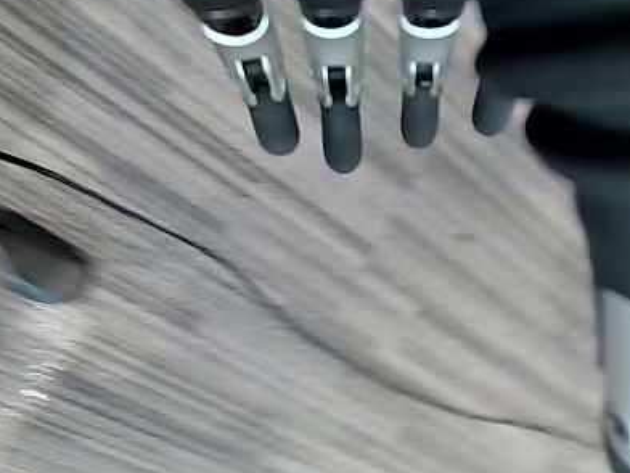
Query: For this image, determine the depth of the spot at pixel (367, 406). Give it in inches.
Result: 27.4 in.
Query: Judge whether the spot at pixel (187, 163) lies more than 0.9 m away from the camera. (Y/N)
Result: N.
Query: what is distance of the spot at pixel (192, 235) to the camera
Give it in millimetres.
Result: 618 mm.
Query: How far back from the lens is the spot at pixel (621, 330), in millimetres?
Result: 118 mm.
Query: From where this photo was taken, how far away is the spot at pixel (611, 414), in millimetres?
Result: 143 mm.
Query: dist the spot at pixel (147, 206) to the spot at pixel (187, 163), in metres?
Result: 0.068 m.
